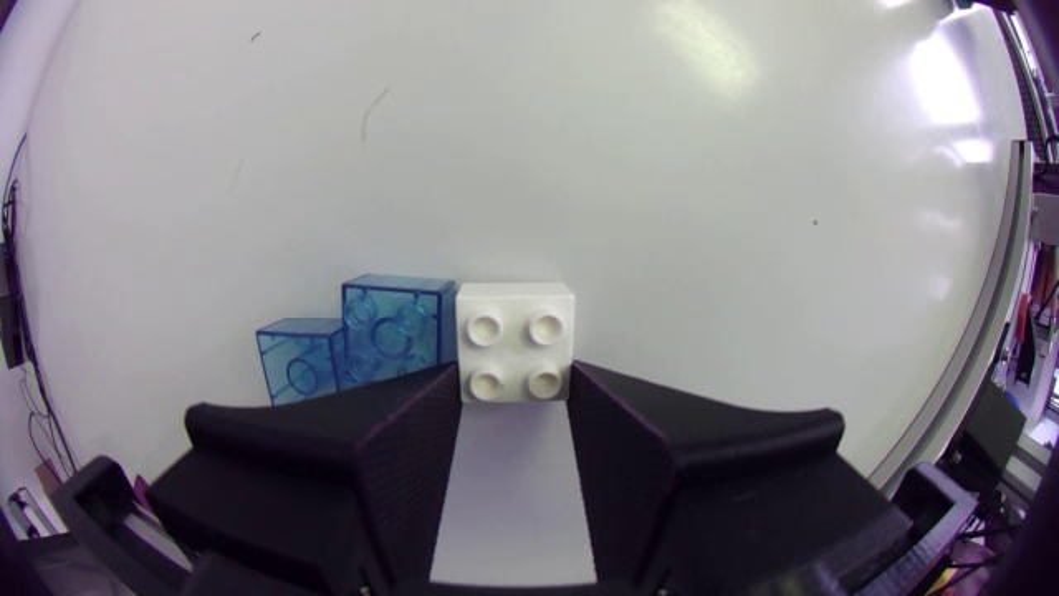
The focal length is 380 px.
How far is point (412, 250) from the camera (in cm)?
11.8
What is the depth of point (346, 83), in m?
0.111
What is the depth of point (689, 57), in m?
0.104
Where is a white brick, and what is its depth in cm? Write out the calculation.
Position in the image: (517, 328)
Edges: (457, 341), (573, 341)
Apparent span = 573 - 457 = 116 px
Physical span ≈ 3.2 cm
Depth = focal length * physical span / apparent span = 380 * 3.2 / 116 = 10.5 cm
